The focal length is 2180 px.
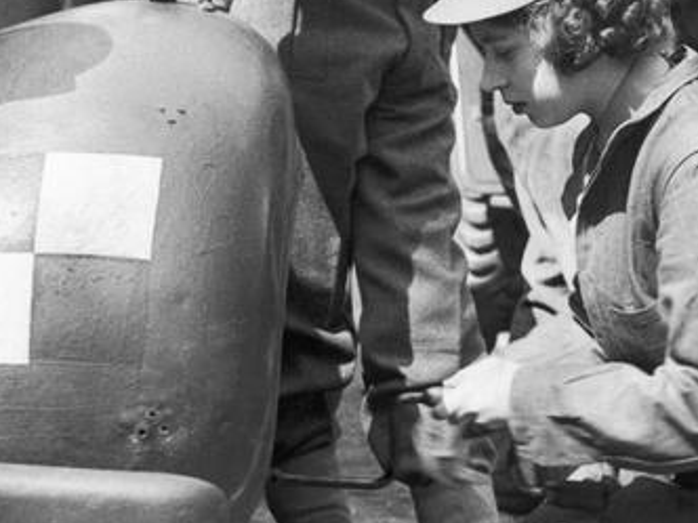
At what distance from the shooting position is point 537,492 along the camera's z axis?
15.4 ft

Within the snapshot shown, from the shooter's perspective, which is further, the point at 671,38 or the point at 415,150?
the point at 415,150

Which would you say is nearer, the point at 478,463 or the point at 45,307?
the point at 45,307

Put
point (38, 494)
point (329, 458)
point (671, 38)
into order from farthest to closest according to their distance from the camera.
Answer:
point (329, 458)
point (671, 38)
point (38, 494)

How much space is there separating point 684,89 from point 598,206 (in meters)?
0.21

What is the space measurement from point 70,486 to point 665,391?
0.80 m

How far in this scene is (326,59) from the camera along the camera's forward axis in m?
3.82

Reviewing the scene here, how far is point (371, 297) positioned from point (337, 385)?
0.55 feet

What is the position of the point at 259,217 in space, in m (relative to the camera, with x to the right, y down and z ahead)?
(-0.11, -0.05, 2.61)

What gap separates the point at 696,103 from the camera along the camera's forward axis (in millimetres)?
2960

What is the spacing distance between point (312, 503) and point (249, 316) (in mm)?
1328

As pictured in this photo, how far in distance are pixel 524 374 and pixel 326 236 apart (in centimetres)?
101

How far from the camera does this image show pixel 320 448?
388 centimetres

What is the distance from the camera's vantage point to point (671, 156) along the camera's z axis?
113 inches

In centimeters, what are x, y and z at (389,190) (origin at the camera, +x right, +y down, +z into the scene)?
(7, -13, 388)

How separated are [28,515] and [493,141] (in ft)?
10.5

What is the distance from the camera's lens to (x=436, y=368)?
383 centimetres

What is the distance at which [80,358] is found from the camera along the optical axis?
2.46 meters

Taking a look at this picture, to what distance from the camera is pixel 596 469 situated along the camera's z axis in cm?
341

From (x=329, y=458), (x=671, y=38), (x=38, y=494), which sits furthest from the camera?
(x=329, y=458)

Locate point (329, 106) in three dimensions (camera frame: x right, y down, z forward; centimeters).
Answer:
(-3, -27, 382)

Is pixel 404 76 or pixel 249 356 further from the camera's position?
pixel 404 76

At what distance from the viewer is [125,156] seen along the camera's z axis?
8.29ft
